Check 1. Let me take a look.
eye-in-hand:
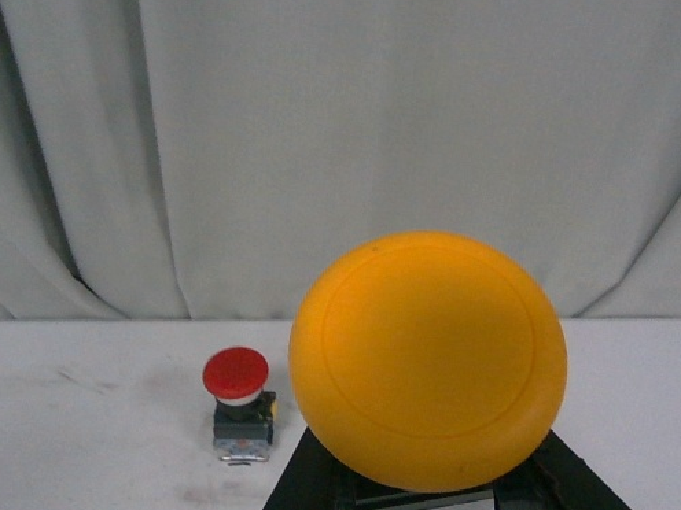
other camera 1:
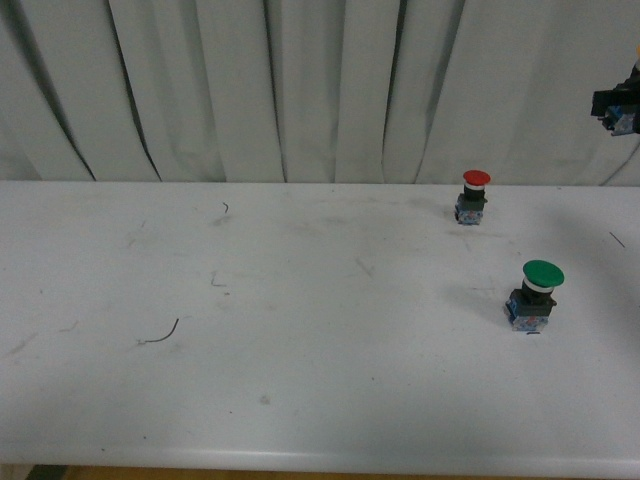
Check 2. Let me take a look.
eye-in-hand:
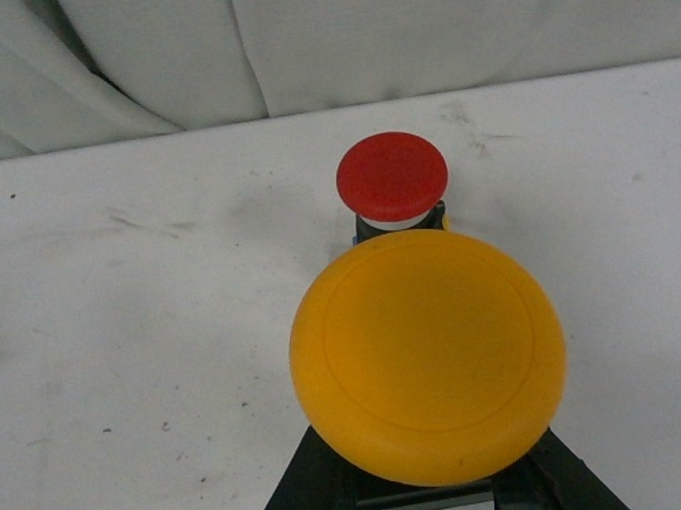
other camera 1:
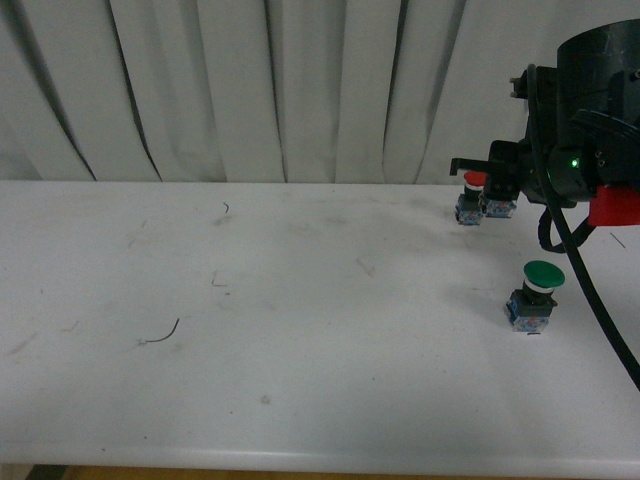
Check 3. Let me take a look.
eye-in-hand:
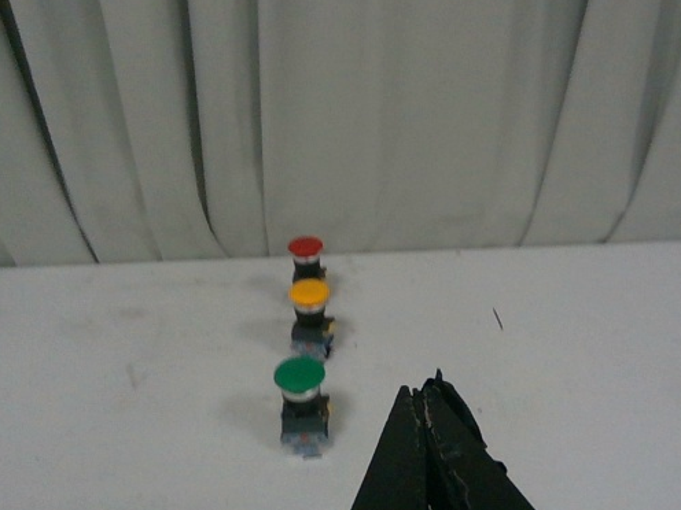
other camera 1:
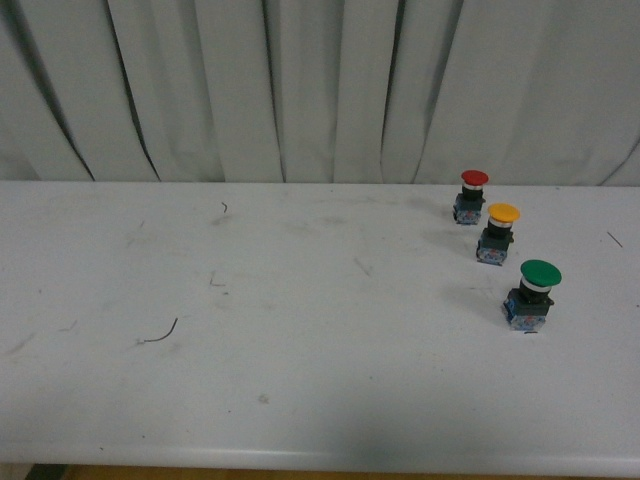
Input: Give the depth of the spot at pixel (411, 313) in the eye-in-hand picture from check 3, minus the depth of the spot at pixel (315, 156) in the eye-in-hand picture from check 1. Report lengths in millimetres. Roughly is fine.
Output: 269 millimeters.
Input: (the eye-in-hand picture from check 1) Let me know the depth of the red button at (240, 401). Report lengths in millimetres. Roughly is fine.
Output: 309 millimeters.
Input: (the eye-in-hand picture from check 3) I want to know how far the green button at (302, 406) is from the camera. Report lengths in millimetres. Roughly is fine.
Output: 398 millimeters.
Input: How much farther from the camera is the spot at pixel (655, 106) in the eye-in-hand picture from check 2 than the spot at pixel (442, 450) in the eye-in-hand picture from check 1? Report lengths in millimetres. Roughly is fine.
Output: 220 millimeters.
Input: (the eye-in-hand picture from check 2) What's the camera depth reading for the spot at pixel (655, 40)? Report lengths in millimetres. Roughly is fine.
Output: 283 millimeters.
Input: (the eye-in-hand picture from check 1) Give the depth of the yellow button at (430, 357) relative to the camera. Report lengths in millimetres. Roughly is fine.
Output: 70 millimeters.
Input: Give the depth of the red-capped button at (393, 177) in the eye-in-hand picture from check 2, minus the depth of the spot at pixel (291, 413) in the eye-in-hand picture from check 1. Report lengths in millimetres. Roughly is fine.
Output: -193 millimeters.
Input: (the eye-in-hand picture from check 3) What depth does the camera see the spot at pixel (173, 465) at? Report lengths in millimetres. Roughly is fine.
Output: 426 millimeters.
